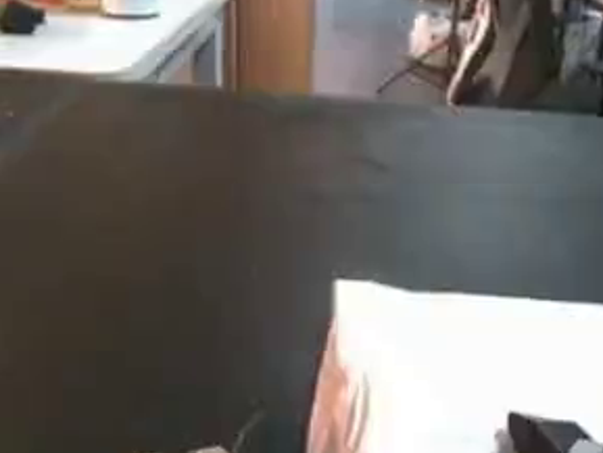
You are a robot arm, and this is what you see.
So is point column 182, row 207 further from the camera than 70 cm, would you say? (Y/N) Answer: N.
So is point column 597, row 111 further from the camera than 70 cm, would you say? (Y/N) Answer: Y.
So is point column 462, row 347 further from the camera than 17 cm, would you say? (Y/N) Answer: Y.
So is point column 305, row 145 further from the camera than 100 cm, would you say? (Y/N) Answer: N.
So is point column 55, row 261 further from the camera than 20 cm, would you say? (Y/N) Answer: Y.
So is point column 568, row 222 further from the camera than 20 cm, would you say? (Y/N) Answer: Y.
